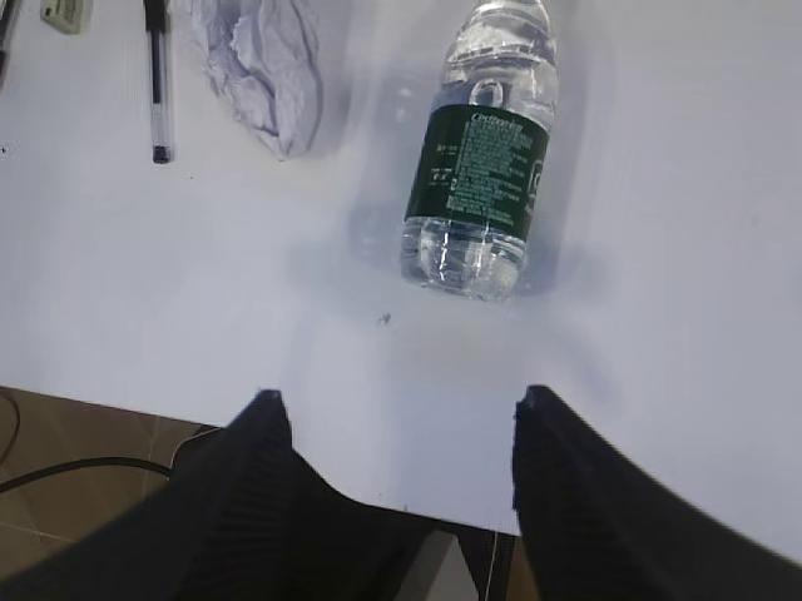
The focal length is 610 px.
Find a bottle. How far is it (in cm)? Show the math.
Position in the image: (471, 199)
Edges: (427, 133), (543, 156)
Apparent span = sqrt((543 - 427)^2 + (156 - 133)^2) = 118 px
Real span: about 5.6 cm
Distance from the camera = focal length * real span / apparent span = 610 * 5.6 / 118 = 28.9 cm
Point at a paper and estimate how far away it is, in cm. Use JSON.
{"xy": [257, 43], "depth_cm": 32.2}
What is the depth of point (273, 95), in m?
0.33
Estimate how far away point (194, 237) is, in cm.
36.6
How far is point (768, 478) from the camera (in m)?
0.29
